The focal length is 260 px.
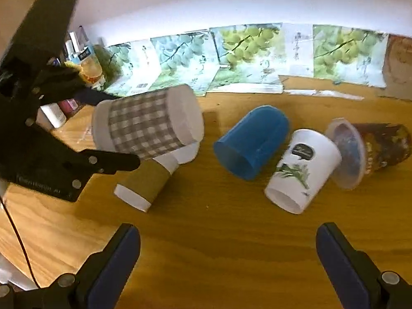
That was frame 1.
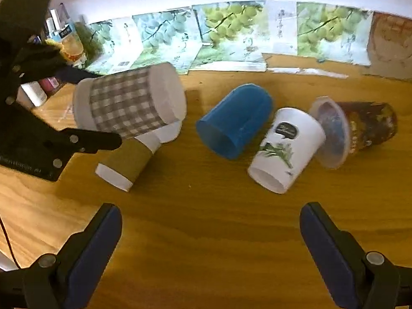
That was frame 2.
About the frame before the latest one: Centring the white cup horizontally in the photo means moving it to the left.
